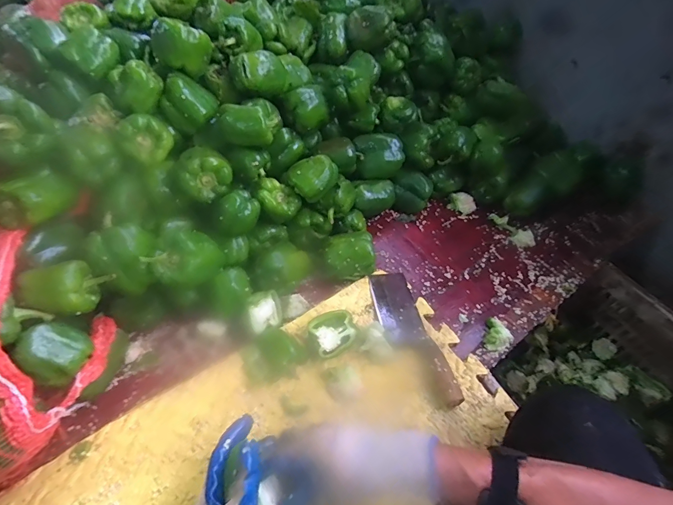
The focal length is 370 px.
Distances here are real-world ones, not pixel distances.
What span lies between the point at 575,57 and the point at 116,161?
2.437ft

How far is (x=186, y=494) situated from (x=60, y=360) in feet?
0.672

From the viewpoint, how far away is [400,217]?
2.339 ft

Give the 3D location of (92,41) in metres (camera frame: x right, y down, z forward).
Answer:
(-0.351, -0.304, 0.548)

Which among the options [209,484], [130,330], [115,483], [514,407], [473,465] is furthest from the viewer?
[130,330]

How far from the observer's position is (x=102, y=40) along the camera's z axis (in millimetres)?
555

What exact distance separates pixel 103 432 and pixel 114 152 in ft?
1.156

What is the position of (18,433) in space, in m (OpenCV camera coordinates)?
(-0.275, 0.157, 0.331)

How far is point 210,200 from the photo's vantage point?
54.0cm

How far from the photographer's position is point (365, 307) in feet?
1.842

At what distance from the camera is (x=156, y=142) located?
52.7 cm

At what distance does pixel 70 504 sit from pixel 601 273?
0.831 m

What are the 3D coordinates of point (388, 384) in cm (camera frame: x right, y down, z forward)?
(7.1, 17.9, 49.5)

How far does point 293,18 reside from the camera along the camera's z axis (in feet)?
2.197

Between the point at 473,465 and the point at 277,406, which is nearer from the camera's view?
the point at 473,465

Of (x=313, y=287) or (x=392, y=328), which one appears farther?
(x=313, y=287)

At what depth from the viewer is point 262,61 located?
558 mm

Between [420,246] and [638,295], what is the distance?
38.4cm

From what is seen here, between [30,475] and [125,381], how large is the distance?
12.8 cm

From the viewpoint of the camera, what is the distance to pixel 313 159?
57.1 cm

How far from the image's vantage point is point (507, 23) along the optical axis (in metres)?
0.798

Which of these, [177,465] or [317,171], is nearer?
[177,465]

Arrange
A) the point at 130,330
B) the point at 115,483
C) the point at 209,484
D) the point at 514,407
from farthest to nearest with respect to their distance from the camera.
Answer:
the point at 130,330
the point at 514,407
the point at 115,483
the point at 209,484
